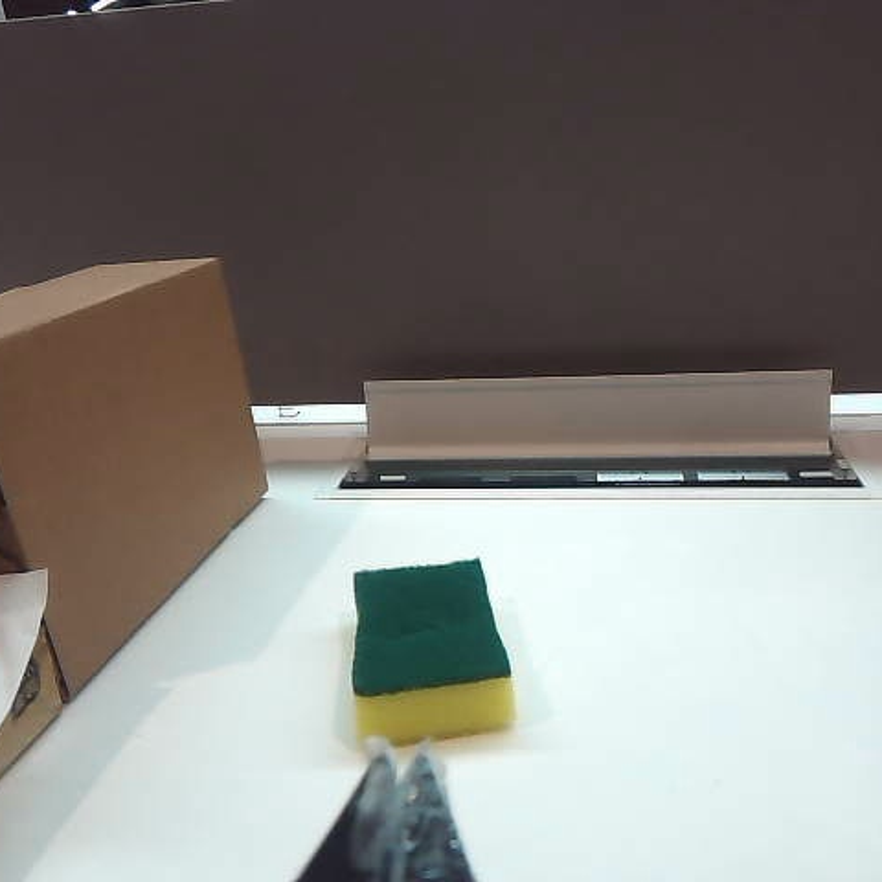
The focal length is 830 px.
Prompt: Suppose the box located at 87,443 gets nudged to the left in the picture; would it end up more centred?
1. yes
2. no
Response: 2

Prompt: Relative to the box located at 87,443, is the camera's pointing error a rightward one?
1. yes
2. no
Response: 1

